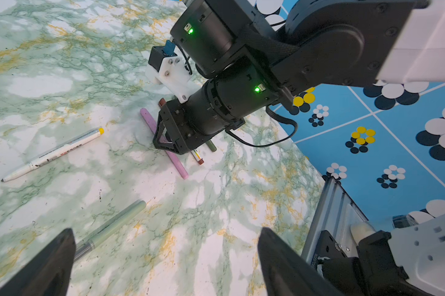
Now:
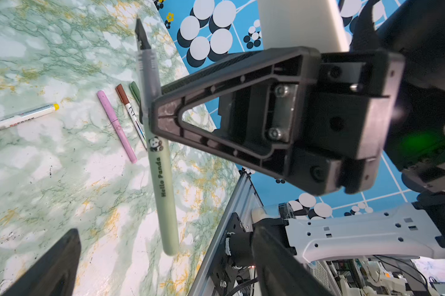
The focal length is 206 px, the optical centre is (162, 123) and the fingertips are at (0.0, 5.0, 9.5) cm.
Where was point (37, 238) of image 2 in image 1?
[91, 265]
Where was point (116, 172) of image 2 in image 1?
[167, 191]
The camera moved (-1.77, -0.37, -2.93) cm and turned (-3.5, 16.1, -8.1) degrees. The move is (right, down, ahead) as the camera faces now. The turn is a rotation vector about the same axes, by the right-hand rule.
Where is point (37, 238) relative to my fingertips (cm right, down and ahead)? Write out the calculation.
Match in image 1: (91, 265)
Lens distortion: small
Corrected for the turn = (91, 265) rotated by (3.5, -16.1, 8.1) degrees = (0, 252)
Parallax in x = 0 - 37 = -37 px
Pixels from centre = 0 - 162 = -162 px
Depth = (focal length × move right - pixels from centre × move ahead) / parallax = (206 × (-1.77) - (-162) × (-2.93)) / (-37) = (-364.62 - 474.66) / (-37) = -839.28 / (-37) = 22.7 cm
Right of the camera ≈ -13.9 cm
Down from the camera ≈ 12.0 cm
From the fingertips = (right, down, depth) - fingertips = (-13.9, 12.0, 22.7) - (0.0, 5.0, 9.5) = (-13.9, 7.0, 13.2) cm
Would closing now pinch that exact spot? no
